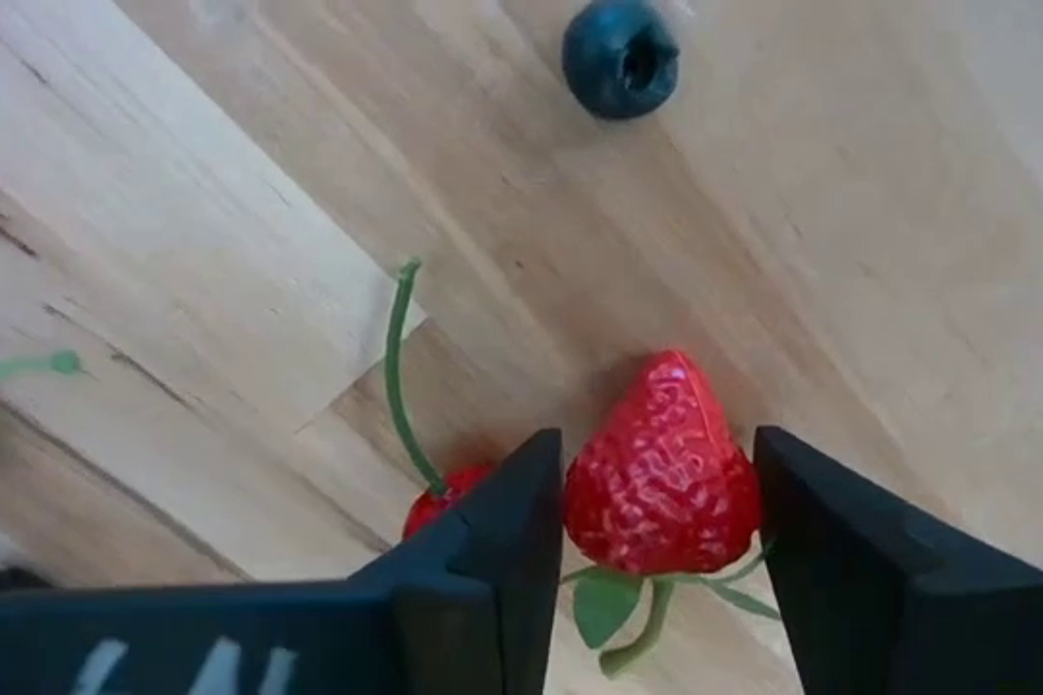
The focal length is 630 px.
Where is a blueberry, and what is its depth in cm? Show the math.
Pixel: (619, 55)
Opposite edges: (563, 59), (676, 59)
Size in pixels = 676 - 563 = 113 px
Physical size ≈ 1.5 cm
Distance from the camera = focal length · physical size / size in pixels = 630 · 1.5 / 113 = 8.4 cm
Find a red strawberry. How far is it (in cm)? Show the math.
Pixel: (661, 481)
Opposite edges: (601, 430), (750, 540)
Size in pixels = √((750 - 601)² + (540 - 430)²) = 185 px
Physical size ≈ 2.8 cm
Distance from the camera = focal length · physical size / size in pixels = 630 · 2.8 / 185 = 9.5 cm
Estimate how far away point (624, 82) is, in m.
0.081
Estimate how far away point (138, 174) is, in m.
0.105
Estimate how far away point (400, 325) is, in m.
0.113
